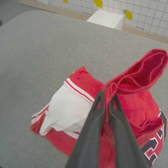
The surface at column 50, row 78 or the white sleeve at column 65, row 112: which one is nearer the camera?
white sleeve at column 65, row 112

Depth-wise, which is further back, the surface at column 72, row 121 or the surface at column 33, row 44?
surface at column 33, row 44

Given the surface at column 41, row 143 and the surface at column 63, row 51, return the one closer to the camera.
surface at column 41, row 143

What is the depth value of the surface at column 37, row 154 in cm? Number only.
24.3

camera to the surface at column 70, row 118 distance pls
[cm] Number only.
23.2

